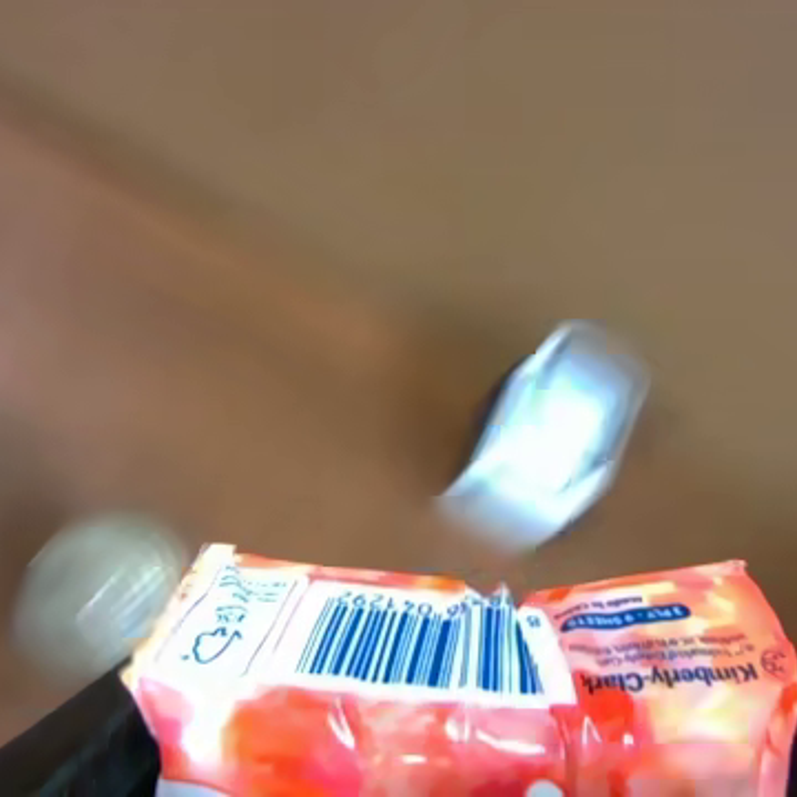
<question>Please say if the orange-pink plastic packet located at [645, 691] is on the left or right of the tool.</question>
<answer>right</answer>
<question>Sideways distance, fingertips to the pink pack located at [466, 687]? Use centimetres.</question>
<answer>0.1 cm right</answer>
